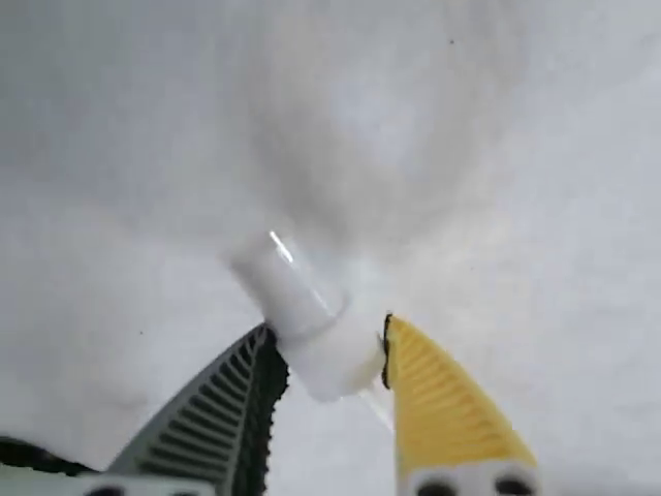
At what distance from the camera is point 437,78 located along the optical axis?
105mm

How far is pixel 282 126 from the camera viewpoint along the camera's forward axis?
0.114 meters

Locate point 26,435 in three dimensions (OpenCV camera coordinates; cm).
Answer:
(-12.0, 7.4, 18.3)

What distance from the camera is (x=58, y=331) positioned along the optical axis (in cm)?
15.4

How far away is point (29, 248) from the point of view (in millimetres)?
138

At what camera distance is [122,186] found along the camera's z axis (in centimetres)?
12.4

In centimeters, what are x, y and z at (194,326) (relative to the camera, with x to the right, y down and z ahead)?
(-4.4, 2.5, 14.9)

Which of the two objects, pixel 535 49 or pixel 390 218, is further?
pixel 390 218

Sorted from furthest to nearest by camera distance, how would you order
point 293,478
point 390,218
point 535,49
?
point 293,478 > point 390,218 > point 535,49

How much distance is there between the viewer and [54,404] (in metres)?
0.173

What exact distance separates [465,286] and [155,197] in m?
0.089

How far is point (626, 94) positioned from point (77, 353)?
17.6 cm

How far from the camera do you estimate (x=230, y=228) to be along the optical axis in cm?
12.9

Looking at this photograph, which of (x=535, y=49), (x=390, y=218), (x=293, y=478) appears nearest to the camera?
(x=535, y=49)

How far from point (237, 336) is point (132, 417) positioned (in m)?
0.060

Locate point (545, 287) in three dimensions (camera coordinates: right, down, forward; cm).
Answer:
(6.0, 1.2, 13.1)

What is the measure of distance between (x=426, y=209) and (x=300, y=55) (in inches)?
1.91

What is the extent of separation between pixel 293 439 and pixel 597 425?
106 mm

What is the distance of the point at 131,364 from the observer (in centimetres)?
15.9

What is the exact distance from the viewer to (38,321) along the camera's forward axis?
0.152 metres

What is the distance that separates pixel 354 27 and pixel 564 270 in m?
0.084

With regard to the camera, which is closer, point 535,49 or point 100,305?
point 535,49

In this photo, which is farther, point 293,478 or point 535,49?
point 293,478
